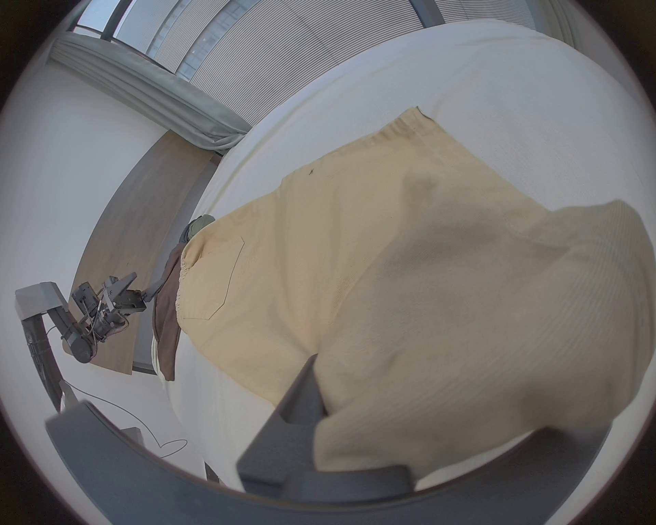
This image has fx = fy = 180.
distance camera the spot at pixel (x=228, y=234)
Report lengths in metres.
0.256 m.

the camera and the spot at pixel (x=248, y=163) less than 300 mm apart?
No.

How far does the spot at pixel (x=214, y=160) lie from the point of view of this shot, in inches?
40.8 in.

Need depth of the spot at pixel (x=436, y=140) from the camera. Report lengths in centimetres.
11.2 cm.

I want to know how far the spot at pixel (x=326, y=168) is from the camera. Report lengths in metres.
0.165 m.

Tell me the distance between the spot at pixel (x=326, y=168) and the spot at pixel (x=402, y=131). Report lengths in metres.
0.082 m.

